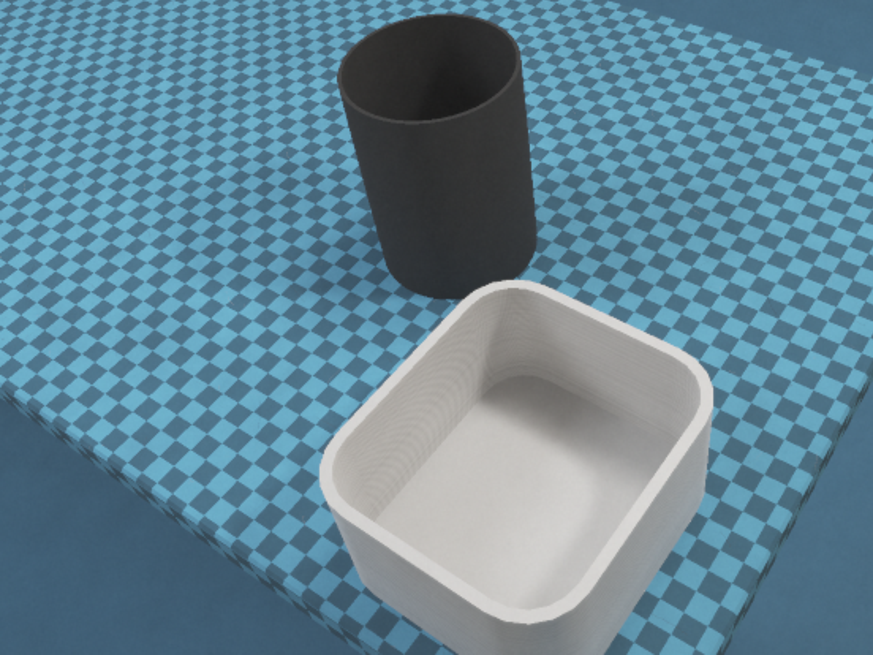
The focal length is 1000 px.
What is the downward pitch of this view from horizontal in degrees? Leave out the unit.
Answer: 49
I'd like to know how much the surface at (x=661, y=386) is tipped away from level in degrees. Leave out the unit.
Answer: 90
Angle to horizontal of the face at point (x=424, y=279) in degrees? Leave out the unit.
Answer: 89
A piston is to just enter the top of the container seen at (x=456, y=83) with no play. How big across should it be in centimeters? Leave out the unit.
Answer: 10
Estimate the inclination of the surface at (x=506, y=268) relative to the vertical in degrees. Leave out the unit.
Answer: 1
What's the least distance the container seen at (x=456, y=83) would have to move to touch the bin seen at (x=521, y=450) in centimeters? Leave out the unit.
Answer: 7
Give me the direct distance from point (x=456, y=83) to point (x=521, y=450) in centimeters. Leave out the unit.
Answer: 24
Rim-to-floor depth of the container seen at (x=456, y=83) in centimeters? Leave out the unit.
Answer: 14
